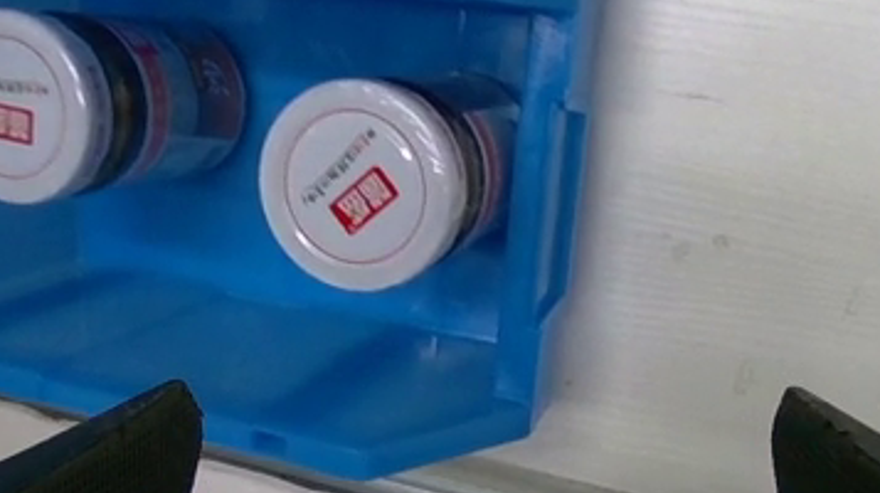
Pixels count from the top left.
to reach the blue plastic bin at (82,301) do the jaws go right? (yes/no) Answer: No
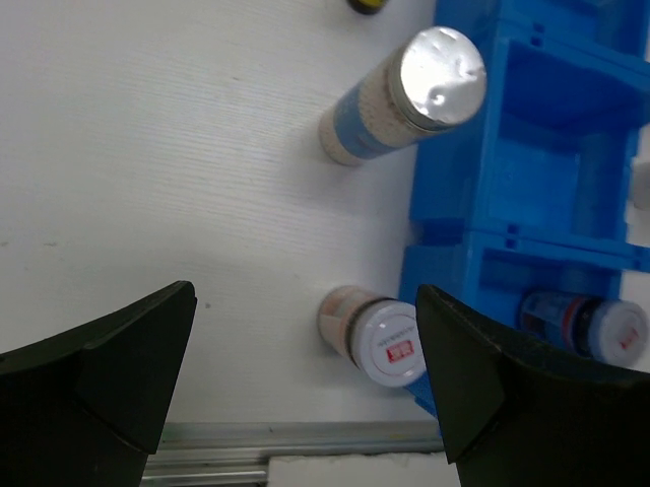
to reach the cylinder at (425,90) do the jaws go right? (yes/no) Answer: Yes
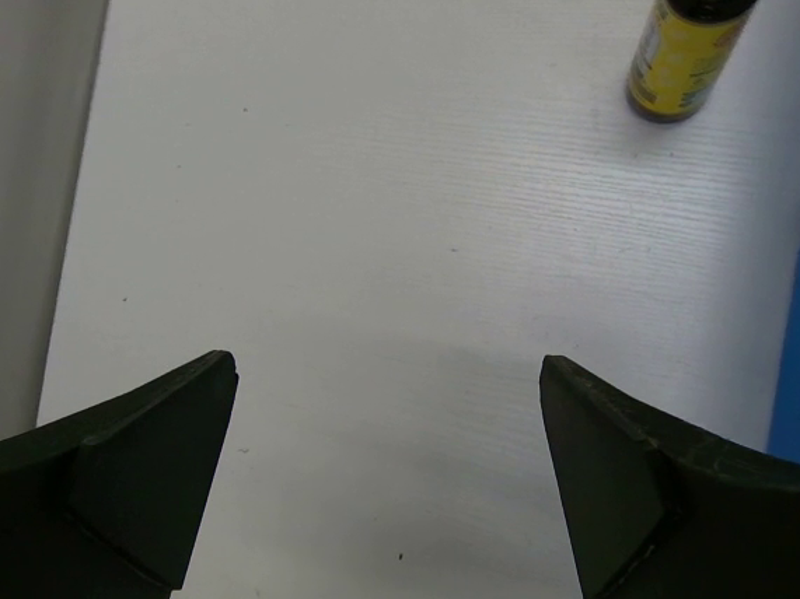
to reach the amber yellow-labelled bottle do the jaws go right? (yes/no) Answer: Yes
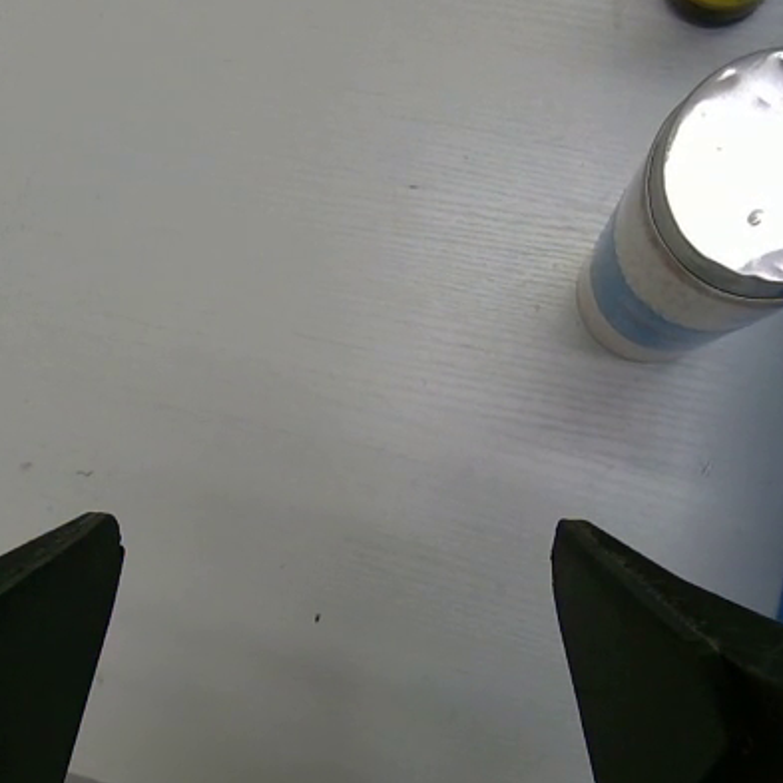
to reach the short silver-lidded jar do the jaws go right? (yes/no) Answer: Yes
